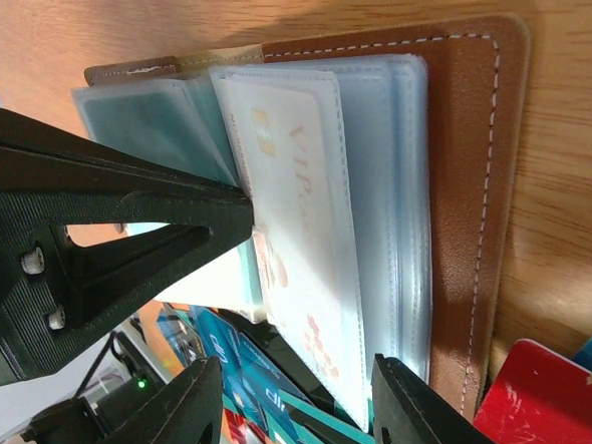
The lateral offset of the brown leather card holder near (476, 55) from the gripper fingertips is 0.03 metres right.
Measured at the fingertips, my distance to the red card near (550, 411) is 0.05 metres.
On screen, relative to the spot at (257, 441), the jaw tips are higher.
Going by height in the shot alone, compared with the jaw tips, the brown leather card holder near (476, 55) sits higher.
